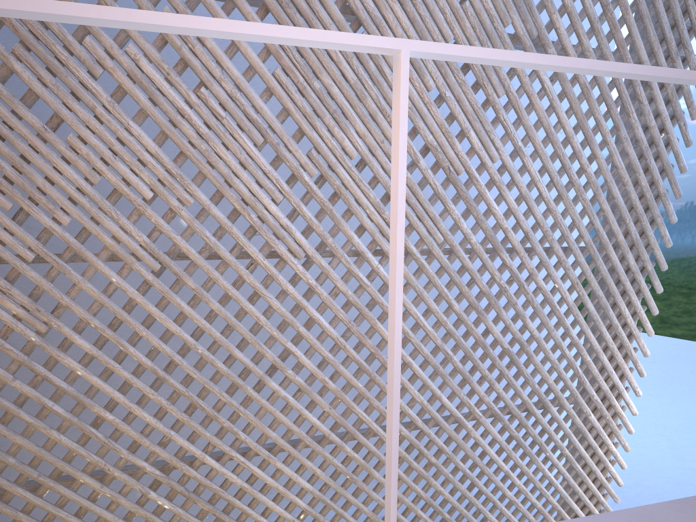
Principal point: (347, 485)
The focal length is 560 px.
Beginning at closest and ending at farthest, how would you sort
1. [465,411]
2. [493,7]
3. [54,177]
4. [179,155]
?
[54,177], [179,155], [493,7], [465,411]

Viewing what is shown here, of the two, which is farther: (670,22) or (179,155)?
(670,22)

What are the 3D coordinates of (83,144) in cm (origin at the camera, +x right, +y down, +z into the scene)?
(-80, -103, 169)

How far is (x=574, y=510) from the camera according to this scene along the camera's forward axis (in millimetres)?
3308

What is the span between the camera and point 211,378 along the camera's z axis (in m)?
2.17

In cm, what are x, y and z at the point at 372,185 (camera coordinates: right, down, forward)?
(10, -116, 216)

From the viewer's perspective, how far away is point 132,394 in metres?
3.25

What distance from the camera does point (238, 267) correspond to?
78.8 inches

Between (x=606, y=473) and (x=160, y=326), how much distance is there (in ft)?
9.08

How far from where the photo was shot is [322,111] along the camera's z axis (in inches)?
76.3

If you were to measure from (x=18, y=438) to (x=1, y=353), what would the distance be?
1.38 metres

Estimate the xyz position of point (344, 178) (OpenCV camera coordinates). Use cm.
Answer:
(-1, -113, 205)

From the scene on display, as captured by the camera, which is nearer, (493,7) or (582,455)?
(493,7)

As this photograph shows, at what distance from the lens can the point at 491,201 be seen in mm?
2343

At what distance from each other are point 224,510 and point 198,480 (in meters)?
0.22

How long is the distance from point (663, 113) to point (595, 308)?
878mm

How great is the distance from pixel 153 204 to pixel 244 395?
112cm

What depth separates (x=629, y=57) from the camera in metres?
2.38

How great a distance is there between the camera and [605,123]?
8.04ft

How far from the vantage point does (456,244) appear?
7.69ft

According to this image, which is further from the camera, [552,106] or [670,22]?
[670,22]

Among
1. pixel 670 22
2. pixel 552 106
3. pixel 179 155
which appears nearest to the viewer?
pixel 179 155

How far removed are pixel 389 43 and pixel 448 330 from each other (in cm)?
209
